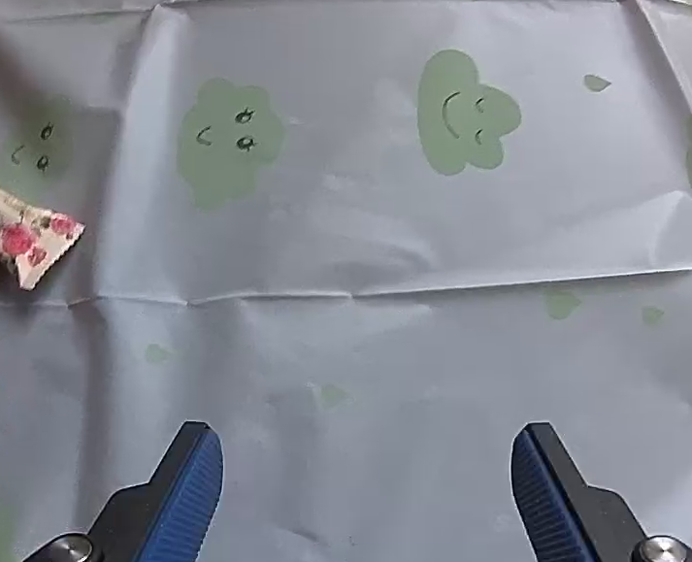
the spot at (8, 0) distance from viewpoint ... 28.3 centimeters
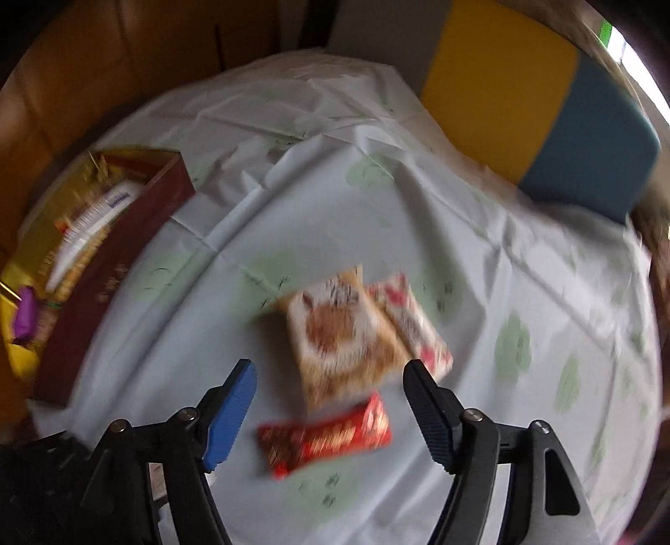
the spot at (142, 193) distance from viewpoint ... 16.3 centimeters
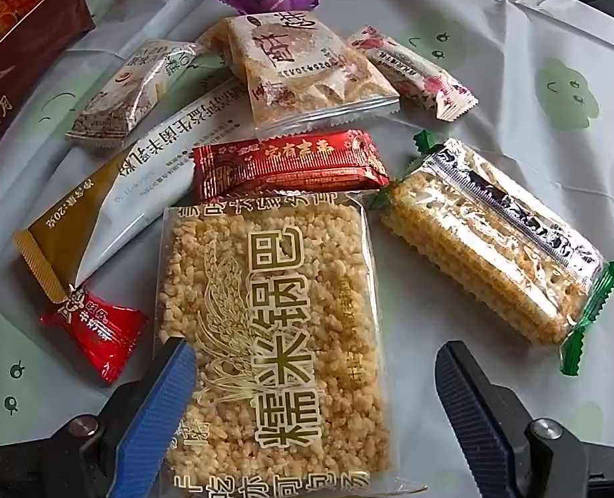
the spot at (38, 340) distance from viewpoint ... 14.1 centimeters
